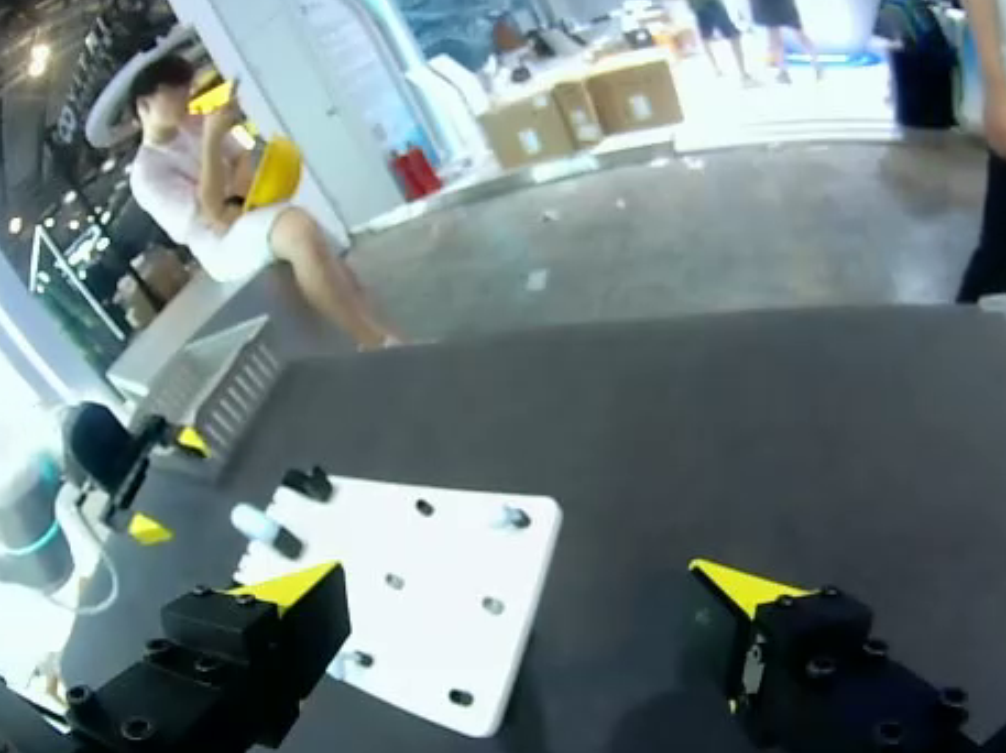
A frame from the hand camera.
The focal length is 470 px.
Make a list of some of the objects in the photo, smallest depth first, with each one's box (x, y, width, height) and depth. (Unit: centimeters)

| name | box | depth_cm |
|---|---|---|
| white board with holes | [236, 476, 325, 262] | 28.6 |
| black plastic part | [282, 467, 53, 35] | 36.7 |
| gray plastic basket | [139, 317, 145, 163] | 49.2 |
| cardboard box | [586, 53, 96, 81] | 239.7 |
| cardboard box | [550, 79, 53, 71] | 240.3 |
| cardboard box | [478, 90, 97, 80] | 258.9 |
| cardboard box | [132, 244, 60, 58] | 313.7 |

